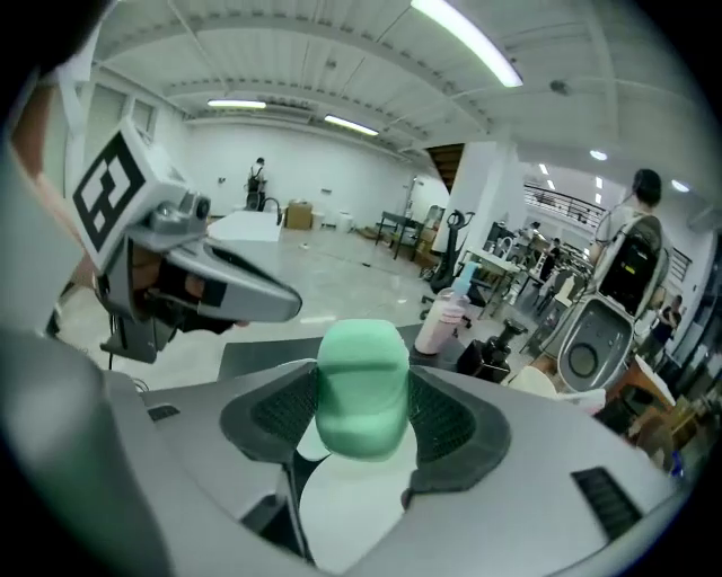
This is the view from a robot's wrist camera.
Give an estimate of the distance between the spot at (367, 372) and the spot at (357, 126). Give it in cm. That's roughly 432 cm.
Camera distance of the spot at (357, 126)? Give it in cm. The depth is 285 cm.
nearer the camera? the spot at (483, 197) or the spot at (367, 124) The spot at (483, 197), it seems.
